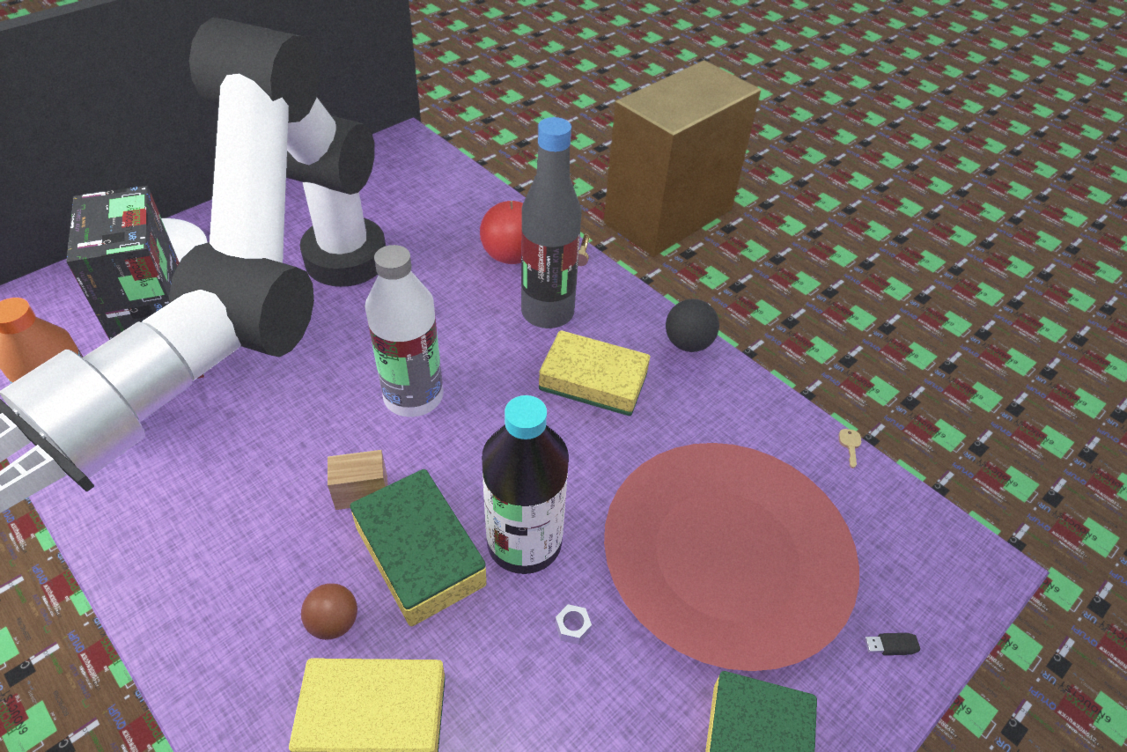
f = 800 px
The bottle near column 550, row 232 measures six centimetres across.
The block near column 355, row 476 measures five centimetres across.
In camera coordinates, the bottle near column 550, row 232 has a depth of seventy-eight centimetres.
